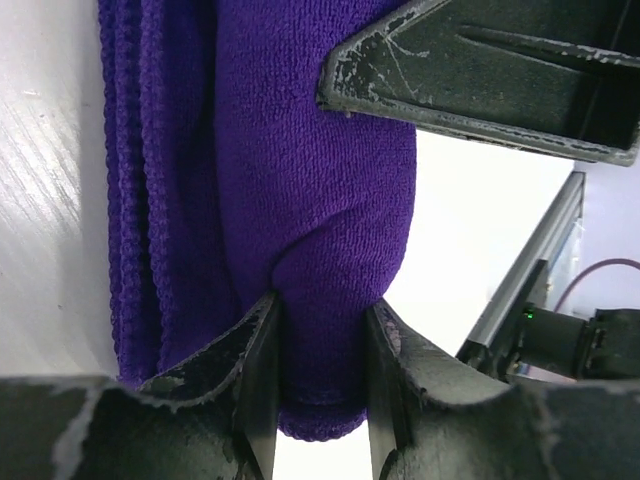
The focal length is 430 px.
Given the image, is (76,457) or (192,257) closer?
(76,457)

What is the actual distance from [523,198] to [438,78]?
35.8 cm

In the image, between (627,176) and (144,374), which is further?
(627,176)

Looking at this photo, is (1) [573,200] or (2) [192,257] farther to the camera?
(1) [573,200]

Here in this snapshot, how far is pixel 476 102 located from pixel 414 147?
0.022 m

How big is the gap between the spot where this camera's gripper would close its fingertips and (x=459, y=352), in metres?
0.251

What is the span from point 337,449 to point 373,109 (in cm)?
19.8

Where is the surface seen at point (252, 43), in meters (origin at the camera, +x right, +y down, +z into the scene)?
(-0.017, -0.048, 0.106)

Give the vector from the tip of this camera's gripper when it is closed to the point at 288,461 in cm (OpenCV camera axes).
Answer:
(-1.6, 8.6, 5.5)

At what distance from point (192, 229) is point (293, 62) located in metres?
0.055

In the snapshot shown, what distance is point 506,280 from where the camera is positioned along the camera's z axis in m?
0.418

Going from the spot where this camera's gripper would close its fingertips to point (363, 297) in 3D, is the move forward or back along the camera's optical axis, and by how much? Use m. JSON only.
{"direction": "back", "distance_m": 0.028}

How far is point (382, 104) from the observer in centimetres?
10.4

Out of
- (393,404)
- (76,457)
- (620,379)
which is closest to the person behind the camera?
(76,457)

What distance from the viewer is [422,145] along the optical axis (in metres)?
0.251

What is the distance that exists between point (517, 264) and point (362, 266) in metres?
0.371

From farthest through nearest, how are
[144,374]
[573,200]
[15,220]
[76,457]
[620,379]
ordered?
1. [573,200]
2. [620,379]
3. [144,374]
4. [15,220]
5. [76,457]

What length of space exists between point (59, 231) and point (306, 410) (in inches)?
3.32

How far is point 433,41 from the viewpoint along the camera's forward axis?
0.338 ft

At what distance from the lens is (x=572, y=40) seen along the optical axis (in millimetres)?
105

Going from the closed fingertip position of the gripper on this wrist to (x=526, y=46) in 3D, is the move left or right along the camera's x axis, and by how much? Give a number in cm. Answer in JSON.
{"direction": "right", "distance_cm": 5.0}

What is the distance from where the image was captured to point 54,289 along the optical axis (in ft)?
0.376

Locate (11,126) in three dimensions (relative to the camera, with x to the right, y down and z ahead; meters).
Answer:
(-0.072, -0.027, 0.101)

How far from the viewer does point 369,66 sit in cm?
10.2

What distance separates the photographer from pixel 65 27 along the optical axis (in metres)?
0.106

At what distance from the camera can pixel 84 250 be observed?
11.9 centimetres

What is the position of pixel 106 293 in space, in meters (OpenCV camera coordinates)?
(-0.062, 0.015, 0.125)
